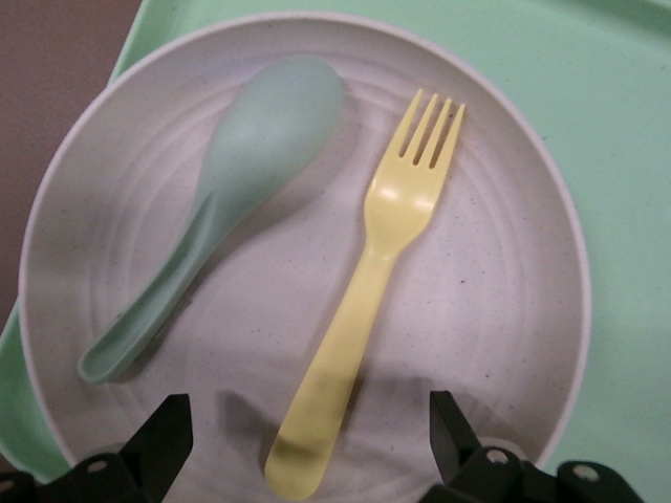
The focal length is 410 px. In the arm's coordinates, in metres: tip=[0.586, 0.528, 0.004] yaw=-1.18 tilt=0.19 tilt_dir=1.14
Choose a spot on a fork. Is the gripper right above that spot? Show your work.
Fork: pixel (409, 180)
Where the gripper would land: (311, 400)
Error right in the image ≈ 0.041 m
Error up in the image ≈ 0.086 m
Image right, in the arm's axes = (cos(yaw), sin(yaw)) = (cos(-1.18), sin(-1.18)) = (0.381, -0.925)
Image up, in the arm's axes = (-sin(yaw), cos(yaw)) = (0.925, 0.381)
Move = error right * image right + error up * image up = 0.041 * (0.381, -0.925) + 0.086 * (0.925, 0.381) = (0.095, -0.005) m
Target = tip + move = (0.586, 0.528) + (0.095, -0.005) = (0.681, 0.523) m
Length of the move = sqrt(0.095^2 + (-0.005)^2) = 0.095 m
Lined up (within 0.02 m)? 0.095 >= 0.02, so no
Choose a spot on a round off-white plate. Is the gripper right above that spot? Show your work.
Round off-white plate: pixel (483, 319)
Where the gripper would land: (311, 400)
Error right in the image ≈ 0.068 m
Error up in the image ≈ 0.034 m
Image right, in the arm's axes = (cos(yaw), sin(yaw)) = (cos(-1.18), sin(-1.18)) = (0.381, -0.925)
Image up, in the arm's axes = (-sin(yaw), cos(yaw)) = (0.925, 0.381)
Move = error right * image right + error up * image up = 0.068 * (0.381, -0.925) + 0.034 * (0.925, 0.381) = (0.057, -0.050) m
Target = tip + move = (0.586, 0.528) + (0.057, -0.050) = (0.643, 0.478) m
Length of the move = sqrt(0.057^2 + (-0.050)^2) = 0.076 m
Lined up (within 0.02 m)? 0.076 >= 0.02, so no
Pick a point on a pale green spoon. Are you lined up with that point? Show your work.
Pale green spoon: pixel (283, 117)
Where the gripper would land: (311, 400)
Error right in the image ≈ -0.003 m
Error up in the image ≈ 0.106 m
Image right, in the arm's axes = (cos(yaw), sin(yaw)) = (cos(-1.18), sin(-1.18)) = (0.381, -0.925)
Image up, in the arm's axes = (-sin(yaw), cos(yaw)) = (0.925, 0.381)
Move = error right * image right + error up * image up = -0.003 * (0.381, -0.925) + 0.106 * (0.925, 0.381) = (0.097, 0.043) m
Target = tip + move = (0.586, 0.528) + (0.097, 0.043) = (0.683, 0.571) m
Length of the move = sqrt(0.097^2 + 0.043^2) = 0.106 m
Lined up (within 0.02 m)? 0.106 >= 0.02, so no
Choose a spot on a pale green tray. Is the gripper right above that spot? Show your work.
Pale green tray: pixel (583, 65)
Where the gripper would land: (311, 400)
Error right in the image ≈ 0.109 m
Error up in the image ≈ 0.130 m
Image right, in the arm's axes = (cos(yaw), sin(yaw)) = (cos(-1.18), sin(-1.18)) = (0.381, -0.925)
Image up, in the arm's axes = (-sin(yaw), cos(yaw)) = (0.925, 0.381)
Move = error right * image right + error up * image up = 0.109 * (0.381, -0.925) + 0.130 * (0.925, 0.381) = (0.162, -0.051) m
Target = tip + move = (0.586, 0.528) + (0.162, -0.051) = (0.748, 0.477) m
Length of the move = sqrt(0.162^2 + (-0.051)^2) = 0.170 m
Lined up (within 0.02 m)? 0.170 >= 0.02, so no
